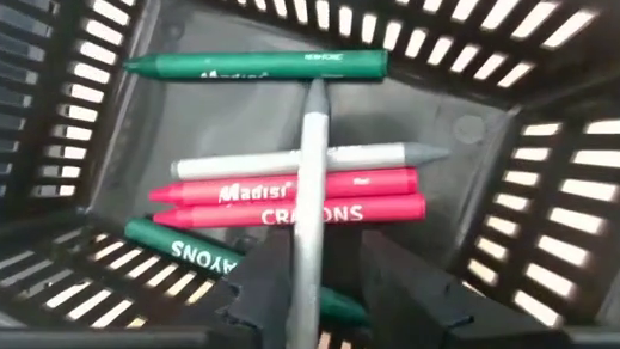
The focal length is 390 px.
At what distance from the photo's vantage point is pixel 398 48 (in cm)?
11.9

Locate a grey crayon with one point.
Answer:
(307, 201)

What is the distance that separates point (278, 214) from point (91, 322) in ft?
0.195

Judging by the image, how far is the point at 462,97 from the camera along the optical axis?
0.123 metres

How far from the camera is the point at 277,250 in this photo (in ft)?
0.293

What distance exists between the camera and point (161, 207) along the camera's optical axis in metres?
0.134

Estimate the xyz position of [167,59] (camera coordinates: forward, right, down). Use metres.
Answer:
(0.129, -0.048, -0.039)

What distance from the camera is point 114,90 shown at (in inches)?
5.34

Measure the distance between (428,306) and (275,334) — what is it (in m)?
0.030

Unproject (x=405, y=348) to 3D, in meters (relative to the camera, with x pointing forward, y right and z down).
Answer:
(0.077, 0.019, 0.035)

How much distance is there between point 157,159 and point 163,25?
4.8 centimetres

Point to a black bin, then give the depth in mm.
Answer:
(57, 117), 128 mm

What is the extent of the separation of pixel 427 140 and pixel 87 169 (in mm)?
118

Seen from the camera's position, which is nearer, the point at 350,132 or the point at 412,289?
the point at 412,289

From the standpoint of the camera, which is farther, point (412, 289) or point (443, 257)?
point (443, 257)

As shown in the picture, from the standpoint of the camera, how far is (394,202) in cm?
11.5

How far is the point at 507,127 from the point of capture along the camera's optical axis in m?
0.121

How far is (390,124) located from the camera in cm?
12.6

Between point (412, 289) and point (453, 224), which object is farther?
point (453, 224)
